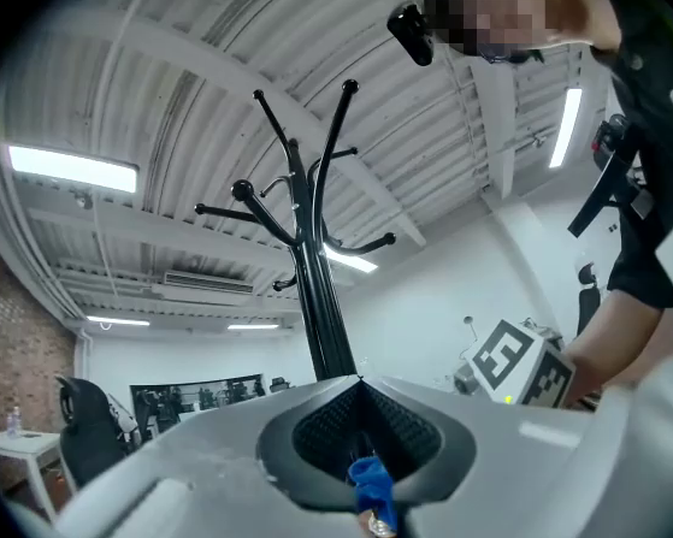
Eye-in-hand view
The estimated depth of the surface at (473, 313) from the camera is 2335mm.
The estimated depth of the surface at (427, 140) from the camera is 1646mm.
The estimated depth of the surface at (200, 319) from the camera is 3889mm.
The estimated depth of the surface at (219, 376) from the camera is 3729mm.
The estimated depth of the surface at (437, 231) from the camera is 2944mm.
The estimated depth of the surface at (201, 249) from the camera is 1929mm.
